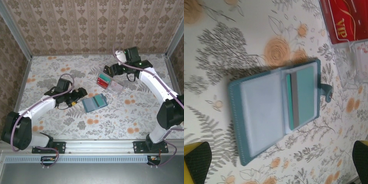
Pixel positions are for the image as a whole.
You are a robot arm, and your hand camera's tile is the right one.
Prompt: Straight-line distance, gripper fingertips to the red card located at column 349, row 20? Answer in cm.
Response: 21.4

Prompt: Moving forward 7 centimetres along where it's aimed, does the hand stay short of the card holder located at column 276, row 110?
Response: yes

